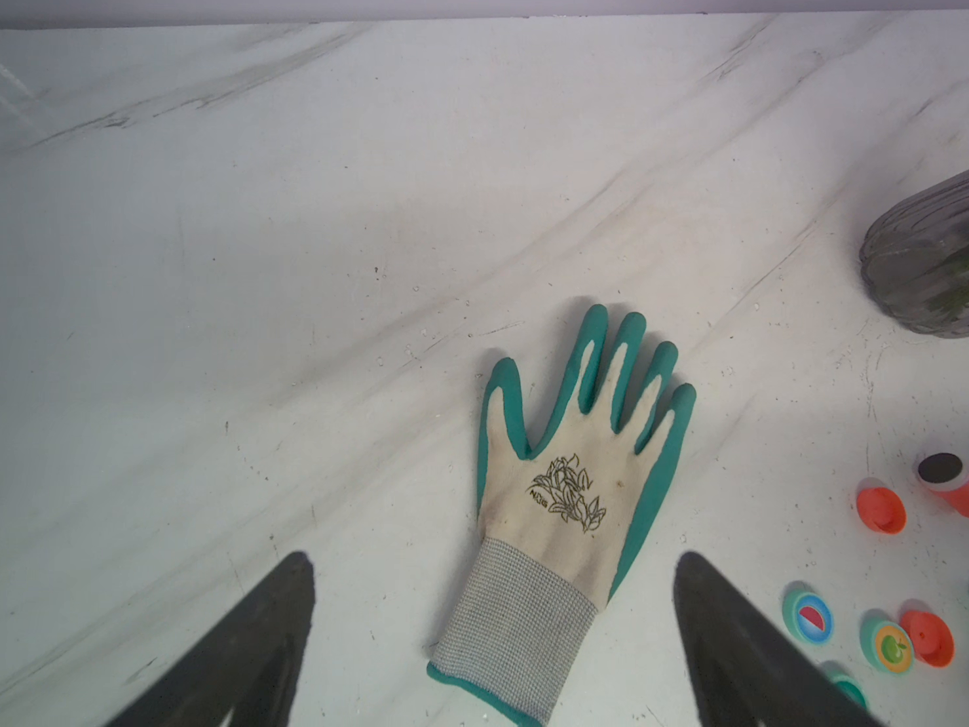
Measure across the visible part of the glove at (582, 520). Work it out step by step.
Physical size ≈ 10.2 cm
Endpoints: (477, 490), (645, 538)
Apparent size = sqrt((645 - 477)^2 + (538 - 490)^2) = 175 px
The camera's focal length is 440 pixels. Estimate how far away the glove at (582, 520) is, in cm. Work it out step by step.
Distance = focal length * physical size / apparent size = 440 * 10.2 / 175 = 25.6 cm
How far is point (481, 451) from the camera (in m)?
0.266
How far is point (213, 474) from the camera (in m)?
0.258
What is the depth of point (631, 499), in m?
0.265
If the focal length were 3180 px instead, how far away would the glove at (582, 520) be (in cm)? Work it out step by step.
Distance = focal length * physical size / apparent size = 3180 * 10.2 / 175 = 185.3 cm
